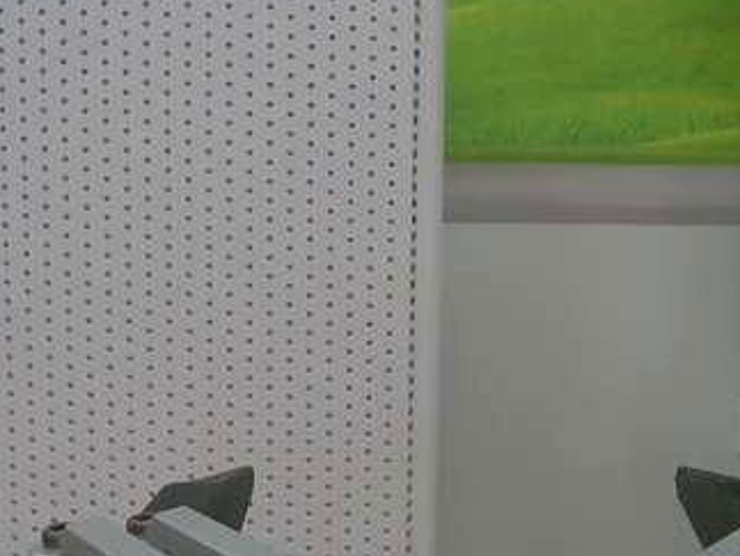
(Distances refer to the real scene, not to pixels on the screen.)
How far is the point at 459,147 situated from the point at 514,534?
57.6 centimetres

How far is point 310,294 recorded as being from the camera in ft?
2.529

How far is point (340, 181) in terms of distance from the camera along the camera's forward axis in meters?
0.760

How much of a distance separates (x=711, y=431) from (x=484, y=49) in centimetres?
64.8

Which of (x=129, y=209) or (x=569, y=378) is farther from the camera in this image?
(x=569, y=378)

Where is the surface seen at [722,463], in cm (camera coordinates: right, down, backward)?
(52.4, 27.6, -131.1)

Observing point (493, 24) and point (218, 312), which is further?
point (493, 24)

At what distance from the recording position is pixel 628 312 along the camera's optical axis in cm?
128.9

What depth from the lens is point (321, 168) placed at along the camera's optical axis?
0.760 metres

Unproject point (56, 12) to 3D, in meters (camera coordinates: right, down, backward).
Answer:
(-0.256, -0.218, -0.751)

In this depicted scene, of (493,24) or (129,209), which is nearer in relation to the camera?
(129,209)

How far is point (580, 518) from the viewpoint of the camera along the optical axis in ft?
4.353

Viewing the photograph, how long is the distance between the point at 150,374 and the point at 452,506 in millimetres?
671

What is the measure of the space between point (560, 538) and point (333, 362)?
0.712 metres

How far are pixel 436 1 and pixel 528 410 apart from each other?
72.9 cm

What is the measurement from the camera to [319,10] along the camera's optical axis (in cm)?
74.6

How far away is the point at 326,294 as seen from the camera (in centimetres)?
77.1

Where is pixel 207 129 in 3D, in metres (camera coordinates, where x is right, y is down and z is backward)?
(-0.134, -0.124, -0.759)

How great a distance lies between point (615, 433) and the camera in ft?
4.299

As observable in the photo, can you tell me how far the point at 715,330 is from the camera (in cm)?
128.8

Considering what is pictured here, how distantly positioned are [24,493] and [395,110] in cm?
45.9
